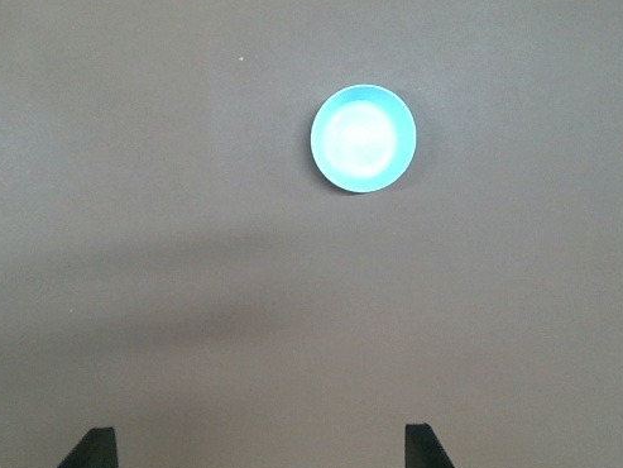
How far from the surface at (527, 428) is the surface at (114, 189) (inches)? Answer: 25.0 inches
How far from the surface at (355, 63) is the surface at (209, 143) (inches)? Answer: 7.9 inches
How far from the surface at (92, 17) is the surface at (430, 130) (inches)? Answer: 16.9 inches
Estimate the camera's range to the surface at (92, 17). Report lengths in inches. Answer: 23.0 inches
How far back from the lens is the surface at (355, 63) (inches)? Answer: 23.4 inches
